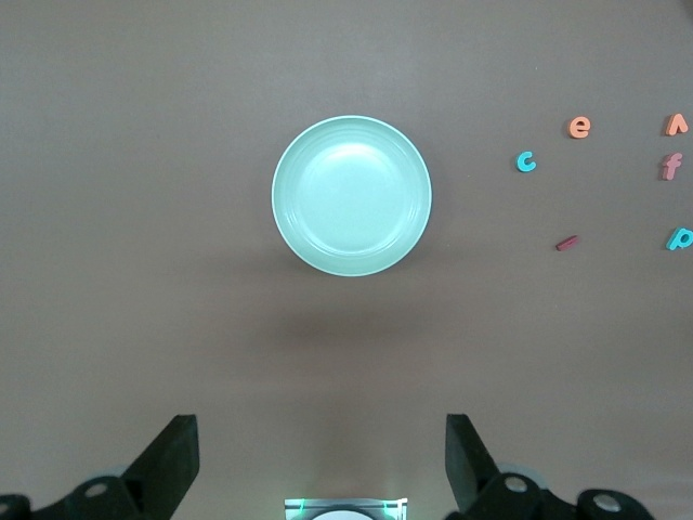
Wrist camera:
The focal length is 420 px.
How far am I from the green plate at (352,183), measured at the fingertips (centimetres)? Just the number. 40.4
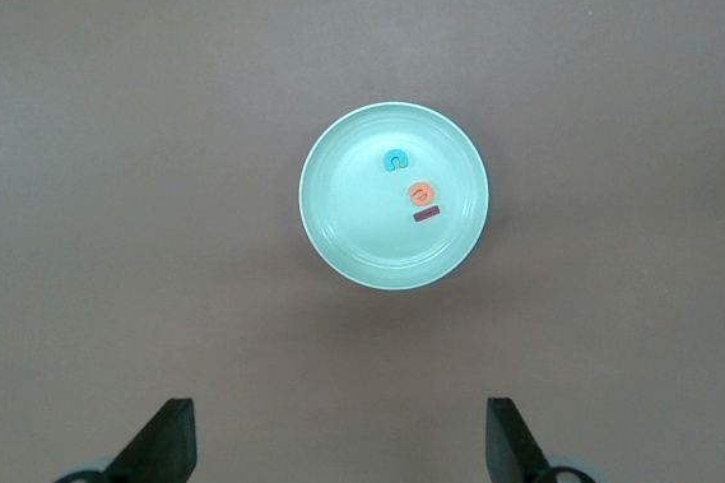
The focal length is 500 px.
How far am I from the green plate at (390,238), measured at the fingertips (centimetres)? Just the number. 38.1
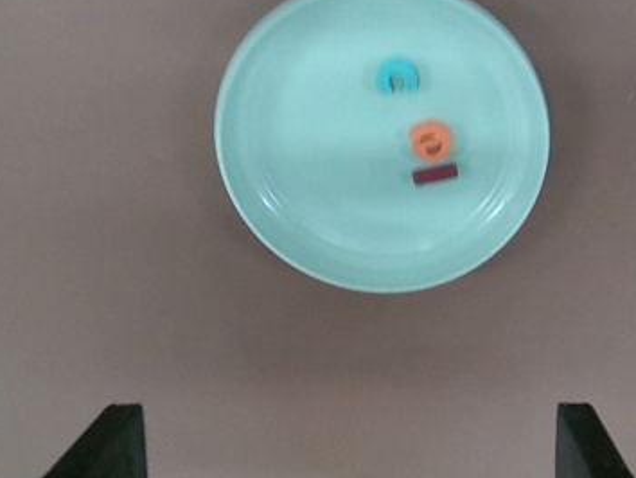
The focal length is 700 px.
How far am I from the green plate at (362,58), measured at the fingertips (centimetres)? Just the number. 27.7
